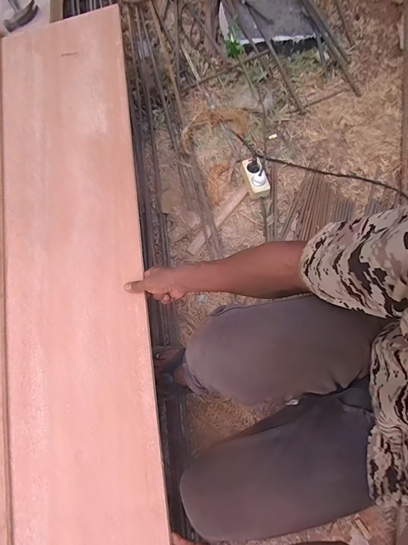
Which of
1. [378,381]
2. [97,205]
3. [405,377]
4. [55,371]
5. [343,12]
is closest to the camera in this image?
[405,377]

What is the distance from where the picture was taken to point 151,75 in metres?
1.054

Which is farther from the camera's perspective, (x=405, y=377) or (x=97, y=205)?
(x=97, y=205)

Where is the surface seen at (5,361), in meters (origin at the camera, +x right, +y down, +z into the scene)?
(-0.408, 0.182, 0.606)

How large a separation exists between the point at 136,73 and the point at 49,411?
3.438ft

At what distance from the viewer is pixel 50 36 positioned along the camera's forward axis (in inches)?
34.27

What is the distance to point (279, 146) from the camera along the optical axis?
928mm

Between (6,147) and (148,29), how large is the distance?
2.366 ft

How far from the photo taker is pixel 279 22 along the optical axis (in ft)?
3.534

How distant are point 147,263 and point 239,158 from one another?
43.4cm

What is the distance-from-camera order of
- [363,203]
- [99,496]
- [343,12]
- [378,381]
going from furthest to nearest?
[343,12], [363,203], [99,496], [378,381]

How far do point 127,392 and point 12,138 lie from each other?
716mm

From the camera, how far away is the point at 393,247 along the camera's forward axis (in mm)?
234

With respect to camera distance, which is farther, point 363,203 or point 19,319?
point 363,203

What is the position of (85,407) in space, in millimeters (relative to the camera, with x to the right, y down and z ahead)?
(-225, 256, 559)

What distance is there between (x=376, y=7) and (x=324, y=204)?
39.00 inches

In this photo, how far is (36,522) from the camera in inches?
20.57

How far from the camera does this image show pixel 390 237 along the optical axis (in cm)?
23.8

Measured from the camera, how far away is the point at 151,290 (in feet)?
1.870

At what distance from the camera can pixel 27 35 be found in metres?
0.884

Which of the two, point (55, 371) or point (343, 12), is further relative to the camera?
point (343, 12)

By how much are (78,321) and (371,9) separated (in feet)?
5.237

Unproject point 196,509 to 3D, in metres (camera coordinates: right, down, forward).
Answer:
(-0.012, 0.375, 0.467)
